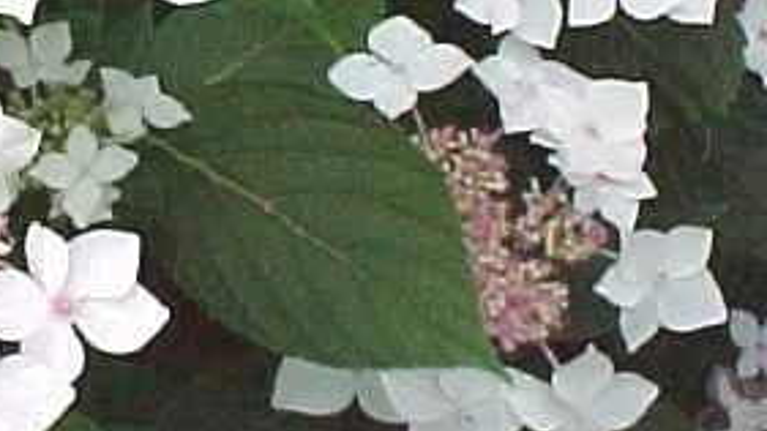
distance camera to the green leaf @ (312, 230) ... 30.5 in
the surface at (495, 407) camera distance ... 31.5 in
measured depth of the surface at (66, 115) ... 30.8 in
measured depth of the surface at (247, 137) ... 31.2 in
depth of the surface at (547, 1) ... 32.5 in
